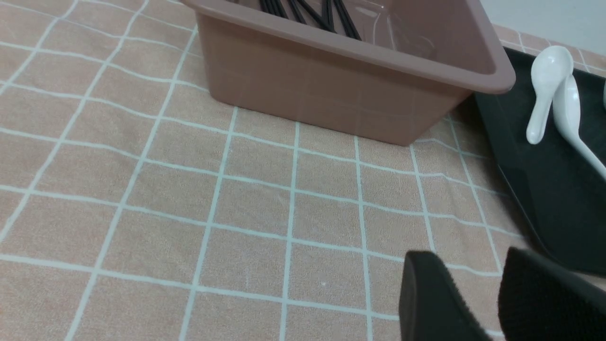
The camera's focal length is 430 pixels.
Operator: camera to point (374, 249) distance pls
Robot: 0.275 m
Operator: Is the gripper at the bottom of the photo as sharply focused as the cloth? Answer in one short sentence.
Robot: No, the gripper looks blurrier than the cloth.
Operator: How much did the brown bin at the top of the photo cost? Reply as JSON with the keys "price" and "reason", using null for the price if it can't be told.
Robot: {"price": null, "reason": "The photo doesn't show what the bin cost."}
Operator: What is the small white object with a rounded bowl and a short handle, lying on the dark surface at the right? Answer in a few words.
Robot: A white spoon
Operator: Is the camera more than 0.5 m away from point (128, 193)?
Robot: Nope
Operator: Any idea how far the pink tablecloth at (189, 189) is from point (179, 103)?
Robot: 0.076 m
